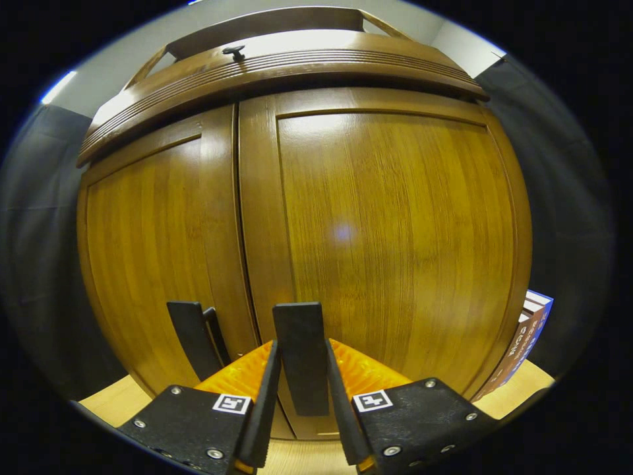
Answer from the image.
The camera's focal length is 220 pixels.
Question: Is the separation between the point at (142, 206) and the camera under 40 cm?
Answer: Yes.

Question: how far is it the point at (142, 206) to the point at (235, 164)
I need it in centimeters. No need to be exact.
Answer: 11 cm.

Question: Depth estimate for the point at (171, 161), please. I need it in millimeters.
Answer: 148 mm.

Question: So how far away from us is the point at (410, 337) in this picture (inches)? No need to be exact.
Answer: 6 in.

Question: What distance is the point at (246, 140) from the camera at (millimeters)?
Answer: 142 mm.

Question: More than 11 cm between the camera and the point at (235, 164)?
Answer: Yes.

